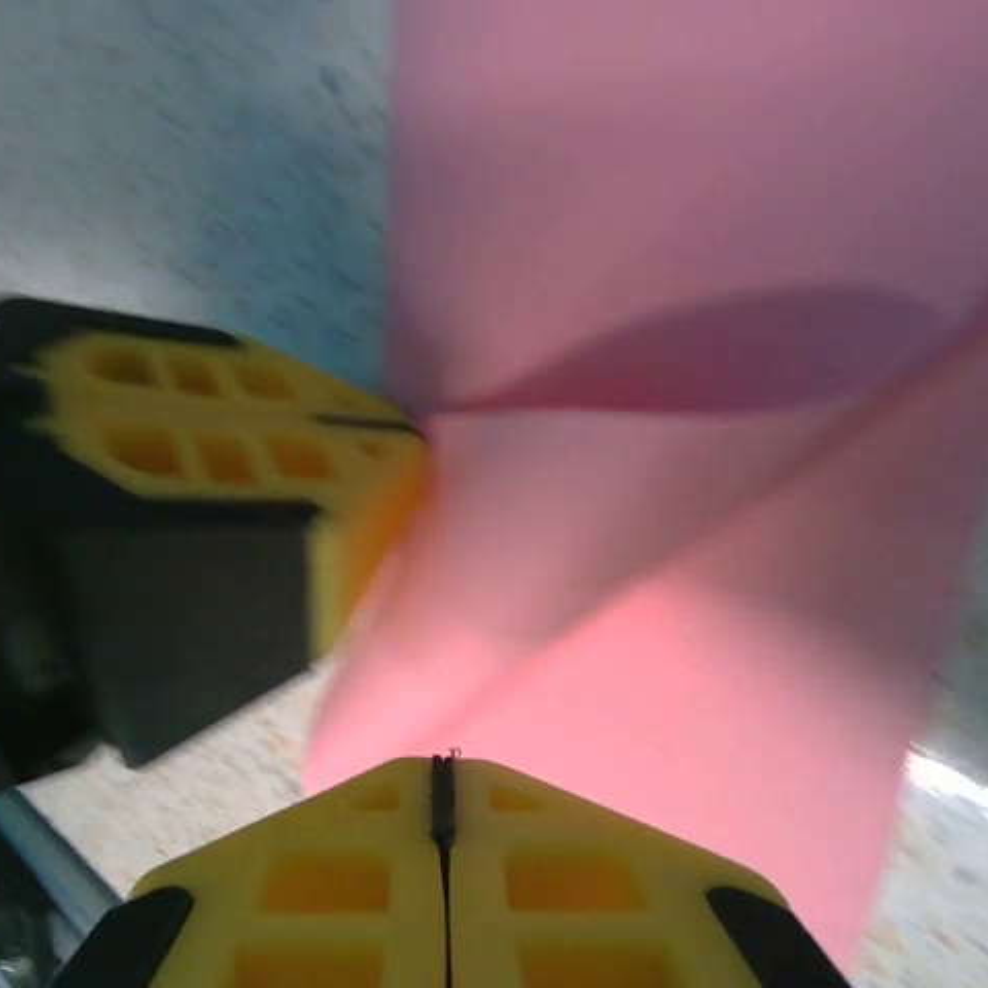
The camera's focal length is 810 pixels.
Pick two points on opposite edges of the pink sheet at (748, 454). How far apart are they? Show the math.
Actual size ~ 8.6 cm
Endpoints: (429, 416), (987, 484)
Size in pixels = sqrt((987 - 429)**2 + (484 - 416)**2) = 562 px
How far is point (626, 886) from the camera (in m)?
0.07
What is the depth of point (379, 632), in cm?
16.8
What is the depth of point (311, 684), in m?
0.19
